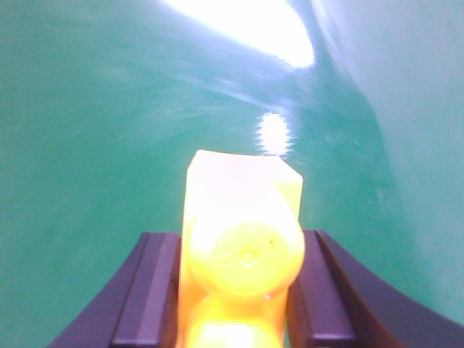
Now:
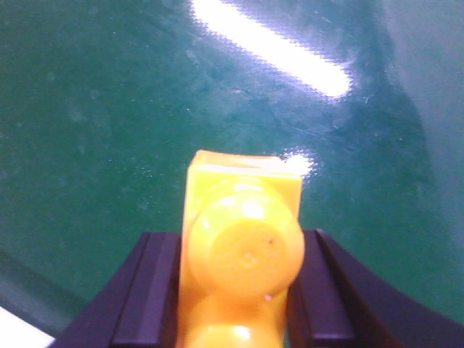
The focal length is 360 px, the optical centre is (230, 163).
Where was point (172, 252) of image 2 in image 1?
on the gripper
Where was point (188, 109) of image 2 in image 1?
[121, 133]
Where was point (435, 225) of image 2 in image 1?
[398, 232]
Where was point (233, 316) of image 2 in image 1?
moved
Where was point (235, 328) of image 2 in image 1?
moved
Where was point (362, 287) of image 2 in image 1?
on the gripper
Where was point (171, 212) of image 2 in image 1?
[112, 254]
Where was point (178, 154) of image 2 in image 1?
[114, 187]
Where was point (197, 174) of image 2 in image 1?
moved
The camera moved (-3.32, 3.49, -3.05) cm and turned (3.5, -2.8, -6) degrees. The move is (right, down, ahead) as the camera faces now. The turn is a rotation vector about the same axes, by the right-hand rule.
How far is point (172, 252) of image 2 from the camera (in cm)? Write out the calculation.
Match in image 1: it moves with the camera, so can't triangulate
Depth ~ 10.0 cm
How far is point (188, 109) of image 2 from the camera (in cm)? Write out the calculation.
Match in image 1: (121, 133)
Lens distortion: small
Corrected for the turn = (121, 133) rotated by (-3.5, 2.8, 6) degrees = (143, 145)
Shift in x = 143 - 188 = -45 px
Pixels from centre = 143 - 230 = -87 px
Depth = (focal length * move right - pixels from centre * move ahead) / shift = (360 * (-3.32) - (-87) * (-3.05)) / (-45) = (-1195.2 - 265.35) / (-45) = -1460.55 / (-45) = 32.5 cm
